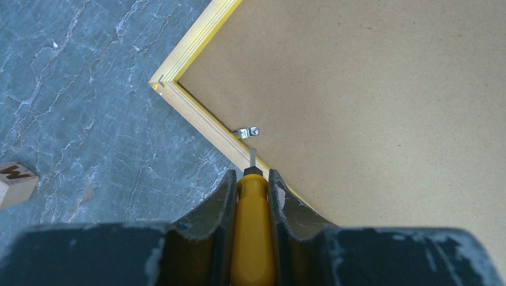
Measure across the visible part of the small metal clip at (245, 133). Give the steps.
Physical span ≈ 2.2 cm
Edges: (234, 135), (259, 131)
Apparent span = √((259 - 234)² + (135 - 131)²) = 25 px
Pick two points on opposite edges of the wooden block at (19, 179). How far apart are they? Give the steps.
Physical span ≈ 3.8 cm
Edges: (19, 163), (19, 202)
Apparent span = 202 - 163 = 39 px
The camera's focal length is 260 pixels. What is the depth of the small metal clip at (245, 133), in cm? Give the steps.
Depth = focal length · physical span / apparent span = 260 · 2.2 / 25 = 22.9 cm
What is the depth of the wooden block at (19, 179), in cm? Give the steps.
Depth = focal length · physical span / apparent span = 260 · 3.8 / 39 = 25.3 cm
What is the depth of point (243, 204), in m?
0.094
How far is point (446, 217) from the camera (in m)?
0.205
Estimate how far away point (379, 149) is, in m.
0.204
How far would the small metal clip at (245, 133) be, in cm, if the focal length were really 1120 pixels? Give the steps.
Depth = focal length · physical span / apparent span = 1120 · 2.2 / 25 = 98.6 cm
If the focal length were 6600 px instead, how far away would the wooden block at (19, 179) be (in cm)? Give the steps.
Depth = focal length · physical span / apparent span = 6600 · 3.8 / 39 = 643.1 cm
